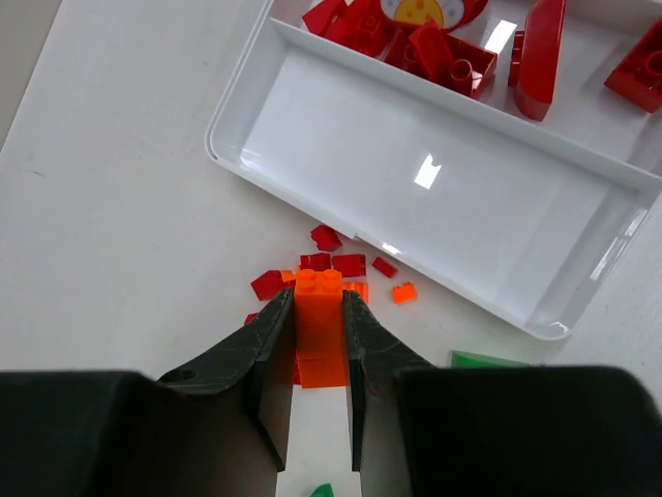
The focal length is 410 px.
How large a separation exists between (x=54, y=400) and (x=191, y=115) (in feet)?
1.160

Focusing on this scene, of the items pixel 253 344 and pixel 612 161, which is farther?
pixel 612 161

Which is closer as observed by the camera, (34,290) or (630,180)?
(630,180)

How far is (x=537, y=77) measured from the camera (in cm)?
22.4

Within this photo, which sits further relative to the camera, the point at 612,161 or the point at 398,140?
the point at 398,140

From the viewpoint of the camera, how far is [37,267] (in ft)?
1.318

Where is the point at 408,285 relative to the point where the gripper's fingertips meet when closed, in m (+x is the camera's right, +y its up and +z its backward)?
(0.056, -0.005, -0.124)

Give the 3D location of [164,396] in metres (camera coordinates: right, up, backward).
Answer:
(-0.018, -0.015, -0.042)

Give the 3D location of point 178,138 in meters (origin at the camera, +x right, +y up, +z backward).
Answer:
(-0.135, 0.101, -0.350)

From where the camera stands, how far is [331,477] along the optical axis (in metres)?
0.294

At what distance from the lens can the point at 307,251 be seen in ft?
1.003

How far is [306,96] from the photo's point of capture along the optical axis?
0.304 m

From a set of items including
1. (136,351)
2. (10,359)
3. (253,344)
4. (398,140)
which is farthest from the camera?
(10,359)

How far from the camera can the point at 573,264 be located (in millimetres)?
244

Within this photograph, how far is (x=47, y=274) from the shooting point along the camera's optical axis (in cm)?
39.7

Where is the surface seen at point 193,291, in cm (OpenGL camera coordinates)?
(-11.7, -3.1, -33.9)

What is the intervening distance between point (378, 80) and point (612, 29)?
0.143 m

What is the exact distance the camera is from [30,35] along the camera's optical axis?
1.308 feet

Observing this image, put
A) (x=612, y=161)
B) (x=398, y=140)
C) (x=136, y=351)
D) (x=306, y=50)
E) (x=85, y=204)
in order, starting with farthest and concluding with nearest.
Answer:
(x=85, y=204)
(x=136, y=351)
(x=306, y=50)
(x=398, y=140)
(x=612, y=161)

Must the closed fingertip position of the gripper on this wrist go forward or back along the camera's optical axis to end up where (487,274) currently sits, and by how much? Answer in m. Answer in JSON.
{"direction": "forward", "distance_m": 0.110}

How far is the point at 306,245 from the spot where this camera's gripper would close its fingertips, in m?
0.159

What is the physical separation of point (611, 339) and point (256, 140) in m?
0.278

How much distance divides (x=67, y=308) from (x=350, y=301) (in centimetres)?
37.0

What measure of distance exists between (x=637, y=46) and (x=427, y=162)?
0.413ft

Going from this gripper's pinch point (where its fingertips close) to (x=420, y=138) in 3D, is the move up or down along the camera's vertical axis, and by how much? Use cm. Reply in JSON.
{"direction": "up", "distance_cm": 9.5}

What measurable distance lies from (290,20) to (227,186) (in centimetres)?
13.4

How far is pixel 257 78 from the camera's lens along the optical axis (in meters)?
0.300
